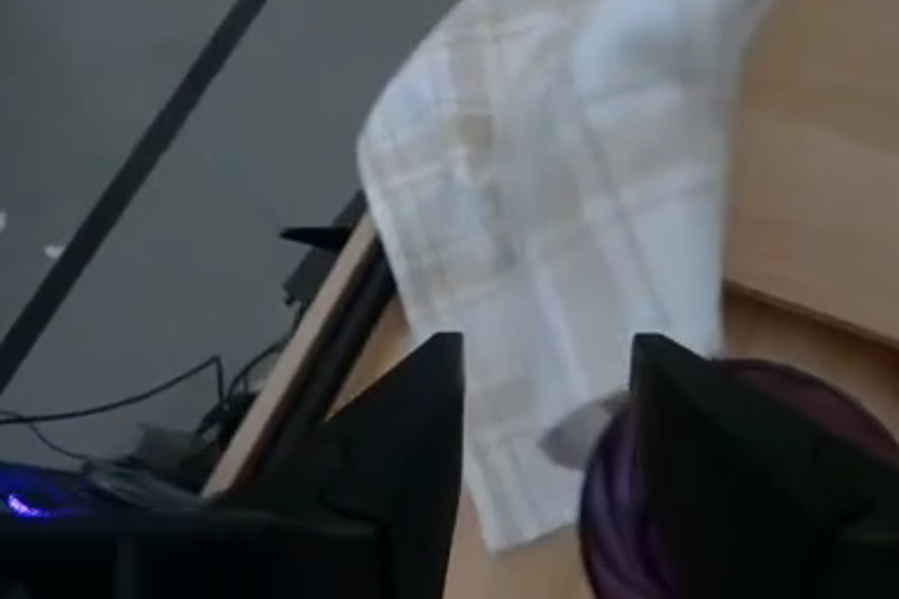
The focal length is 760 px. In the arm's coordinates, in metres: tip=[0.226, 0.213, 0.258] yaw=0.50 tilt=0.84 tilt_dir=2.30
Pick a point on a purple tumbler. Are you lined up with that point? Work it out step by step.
Purple tumbler: pixel (614, 536)
Spot straight below the gripper: (627, 487)
Error right in the picture: about -0.004 m
Error up in the picture: about -0.012 m
Picture right, in the arm's axes = (cos(yaw), sin(yaw)) = (cos(0.50), sin(0.50)) = (0.878, 0.479)
Picture up, in the arm's axes = (-sin(yaw), cos(yaw)) = (-0.479, 0.878)
Move = error right * picture right + error up * picture up = -0.004 * (0.878, 0.479) + (-0.012) * (-0.479, 0.878) = (0.002, -0.012) m
Target = tip + move = (0.226, 0.213) + (0.002, -0.012) = (0.228, 0.201) m
Distance to move = sqrt(0.002^2 + (-0.012)^2) = 0.012 m
Lined up (within 0.02 m)? 0.012 < 0.02, so yes
